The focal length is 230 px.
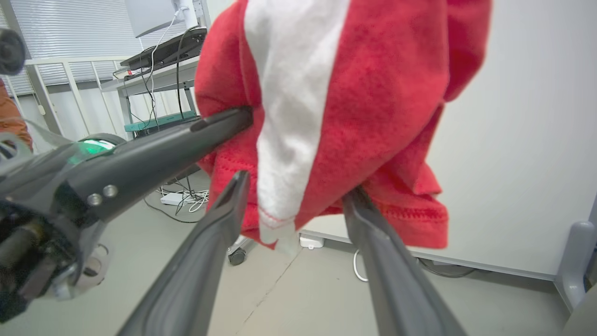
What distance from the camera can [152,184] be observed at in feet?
0.313

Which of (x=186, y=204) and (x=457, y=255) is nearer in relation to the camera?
(x=457, y=255)

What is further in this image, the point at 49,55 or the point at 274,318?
the point at 49,55

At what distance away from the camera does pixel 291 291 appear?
728 millimetres

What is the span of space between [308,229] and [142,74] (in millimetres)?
1178

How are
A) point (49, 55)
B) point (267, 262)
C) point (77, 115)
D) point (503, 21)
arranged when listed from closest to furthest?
point (503, 21)
point (267, 262)
point (49, 55)
point (77, 115)

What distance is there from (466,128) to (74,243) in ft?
2.148

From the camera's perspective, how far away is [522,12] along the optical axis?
0.400 meters

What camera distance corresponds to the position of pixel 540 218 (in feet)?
1.671

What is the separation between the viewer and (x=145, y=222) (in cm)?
130.5

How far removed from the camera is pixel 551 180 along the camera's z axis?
47.4 centimetres

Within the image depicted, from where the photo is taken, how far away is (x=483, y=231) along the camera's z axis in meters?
0.582

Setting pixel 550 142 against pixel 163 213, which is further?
pixel 163 213

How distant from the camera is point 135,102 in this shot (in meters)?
1.776

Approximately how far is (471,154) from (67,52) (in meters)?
2.977

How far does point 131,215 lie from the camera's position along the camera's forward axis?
1.410 m

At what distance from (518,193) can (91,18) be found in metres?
3.267

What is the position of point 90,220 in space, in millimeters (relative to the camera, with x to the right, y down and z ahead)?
(-76, 20, 81)

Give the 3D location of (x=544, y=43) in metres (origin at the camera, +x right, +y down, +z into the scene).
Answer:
(0.472, -0.235, 0.400)

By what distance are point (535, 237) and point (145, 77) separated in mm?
1670

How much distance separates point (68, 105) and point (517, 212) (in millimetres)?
3118

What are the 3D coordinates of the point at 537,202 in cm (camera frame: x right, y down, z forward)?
(55.9, 8.3, 50.1)

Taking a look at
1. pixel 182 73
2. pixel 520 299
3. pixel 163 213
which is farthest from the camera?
pixel 163 213
